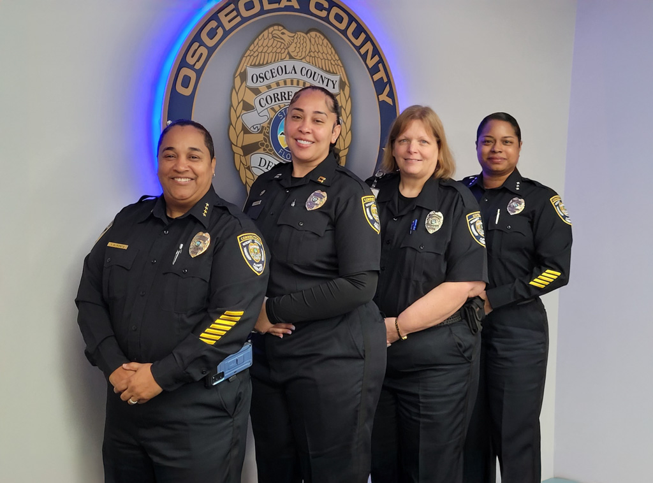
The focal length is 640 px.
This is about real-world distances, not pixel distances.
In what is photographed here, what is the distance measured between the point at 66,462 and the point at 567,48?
3.27m

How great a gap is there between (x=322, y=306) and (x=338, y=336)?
0.46ft

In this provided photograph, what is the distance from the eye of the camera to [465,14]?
3.24 metres

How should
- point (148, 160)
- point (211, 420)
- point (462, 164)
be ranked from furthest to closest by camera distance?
1. point (462, 164)
2. point (148, 160)
3. point (211, 420)

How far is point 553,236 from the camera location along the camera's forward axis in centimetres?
269

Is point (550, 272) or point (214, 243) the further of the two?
point (550, 272)

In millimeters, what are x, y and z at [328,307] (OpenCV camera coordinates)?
(7, 202, 1971)

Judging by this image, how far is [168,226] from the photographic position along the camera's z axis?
193 centimetres

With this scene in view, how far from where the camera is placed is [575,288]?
3.68 m

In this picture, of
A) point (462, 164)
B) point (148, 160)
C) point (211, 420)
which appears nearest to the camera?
point (211, 420)

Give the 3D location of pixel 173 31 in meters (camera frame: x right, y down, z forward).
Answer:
(-0.54, -0.75, 2.29)

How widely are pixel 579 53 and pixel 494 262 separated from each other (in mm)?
1647

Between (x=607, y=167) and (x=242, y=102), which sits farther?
(x=607, y=167)

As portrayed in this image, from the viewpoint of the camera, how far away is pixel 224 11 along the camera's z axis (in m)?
2.39

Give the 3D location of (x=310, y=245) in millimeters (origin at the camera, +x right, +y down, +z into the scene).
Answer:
(-50, 11, 2053)

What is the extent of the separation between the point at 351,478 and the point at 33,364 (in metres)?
1.07

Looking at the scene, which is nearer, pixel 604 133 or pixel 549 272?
pixel 549 272

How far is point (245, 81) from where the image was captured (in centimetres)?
250

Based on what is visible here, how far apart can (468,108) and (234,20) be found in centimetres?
138

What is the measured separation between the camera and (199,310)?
1833mm

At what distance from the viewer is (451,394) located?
2299mm

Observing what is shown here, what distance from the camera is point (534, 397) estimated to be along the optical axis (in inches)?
108

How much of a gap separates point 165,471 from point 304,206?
35.5 inches
